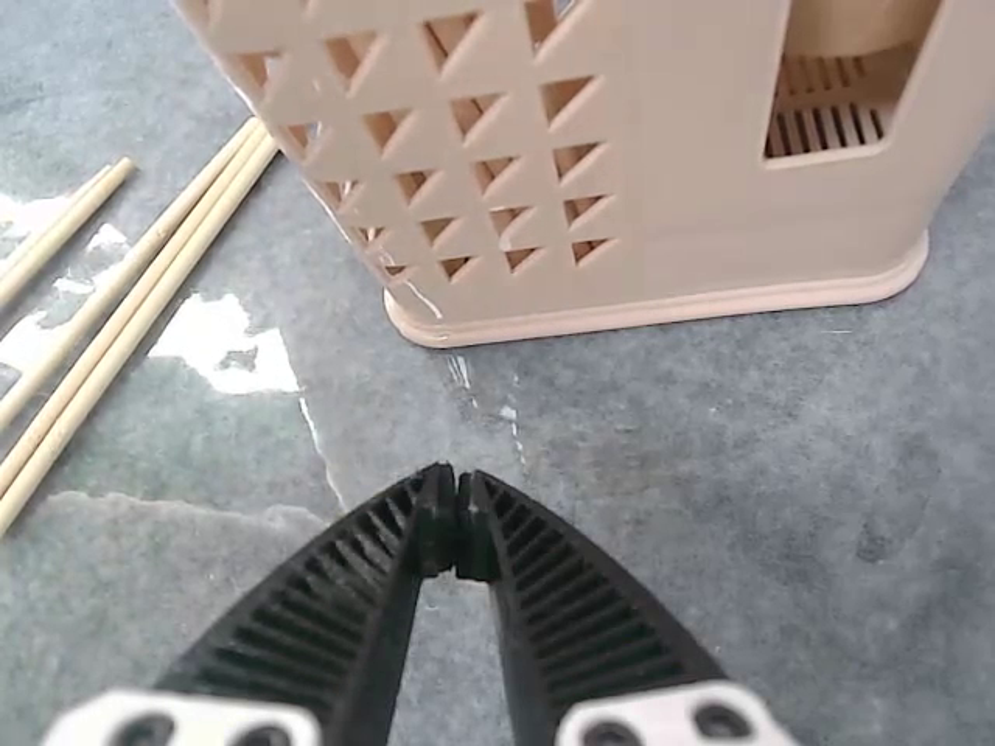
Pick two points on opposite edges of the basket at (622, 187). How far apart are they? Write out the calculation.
Real size ≈ 13.0 cm
Opposite edges: (302, 174), (956, 174)
Size in the image = 956 - 302 = 654 px
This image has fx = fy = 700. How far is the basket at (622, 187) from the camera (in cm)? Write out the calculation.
Depth = focal length · real size / size in the image = 700 · 13.0 / 654 = 13.9 cm
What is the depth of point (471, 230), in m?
0.15
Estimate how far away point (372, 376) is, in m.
0.20
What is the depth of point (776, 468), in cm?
16.8
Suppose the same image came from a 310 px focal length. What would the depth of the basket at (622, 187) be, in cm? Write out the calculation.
Depth = focal length · real size / size in the image = 310 · 13.0 / 654 = 6.2 cm
